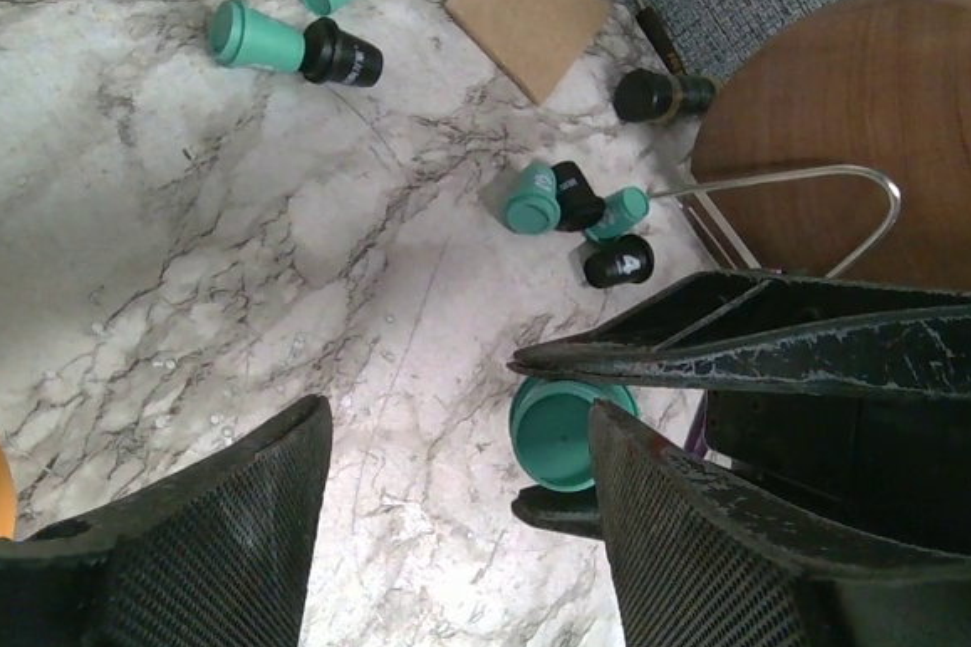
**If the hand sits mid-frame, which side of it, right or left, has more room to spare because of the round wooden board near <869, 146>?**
left

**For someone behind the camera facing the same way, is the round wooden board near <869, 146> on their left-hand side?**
no

